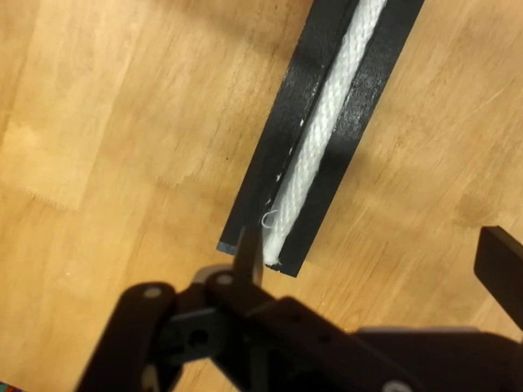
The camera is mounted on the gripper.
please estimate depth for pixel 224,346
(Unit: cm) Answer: Around 11.7 cm
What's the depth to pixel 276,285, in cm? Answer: Around 38.4 cm
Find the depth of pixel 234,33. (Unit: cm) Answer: Around 32.6 cm
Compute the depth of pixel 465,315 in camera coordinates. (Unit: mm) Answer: Around 376 mm
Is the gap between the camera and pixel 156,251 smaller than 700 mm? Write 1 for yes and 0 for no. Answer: 1
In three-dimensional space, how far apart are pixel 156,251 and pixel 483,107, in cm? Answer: Around 31.9 cm
